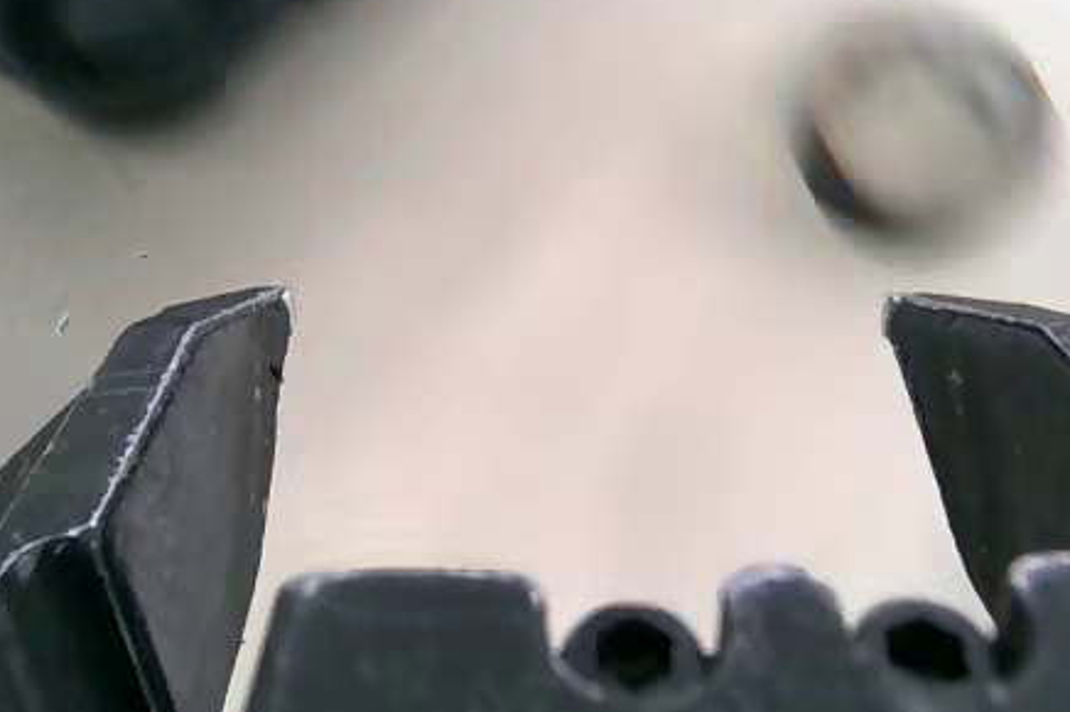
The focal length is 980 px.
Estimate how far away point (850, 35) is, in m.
0.23
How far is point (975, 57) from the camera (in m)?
0.22
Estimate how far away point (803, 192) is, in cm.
22.2
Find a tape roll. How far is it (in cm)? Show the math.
Location: (921, 126)
Edges: (801, 171), (1031, 66)
Span in the image = sqrt((1031 - 801)**2 + (171 - 66)**2) = 253 px
Real span ~ 5.7 cm
Distance = focal length * real span / span in the image = 980 * 5.7 / 253 = 22.1 cm
